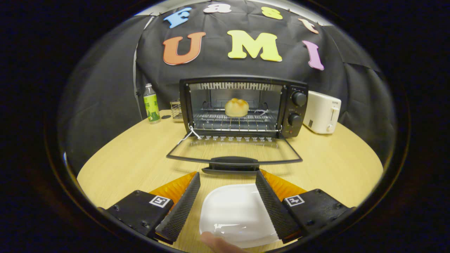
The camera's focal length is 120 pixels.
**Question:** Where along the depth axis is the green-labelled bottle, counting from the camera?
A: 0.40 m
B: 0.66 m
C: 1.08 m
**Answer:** A

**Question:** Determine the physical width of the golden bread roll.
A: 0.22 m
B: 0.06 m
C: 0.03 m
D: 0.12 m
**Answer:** B

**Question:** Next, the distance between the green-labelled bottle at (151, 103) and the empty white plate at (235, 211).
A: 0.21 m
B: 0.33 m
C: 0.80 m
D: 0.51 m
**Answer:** D

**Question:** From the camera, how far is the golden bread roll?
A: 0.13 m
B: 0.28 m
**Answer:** B

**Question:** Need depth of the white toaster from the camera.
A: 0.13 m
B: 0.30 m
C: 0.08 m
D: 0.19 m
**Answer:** B

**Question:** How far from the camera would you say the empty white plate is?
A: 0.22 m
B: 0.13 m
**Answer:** B

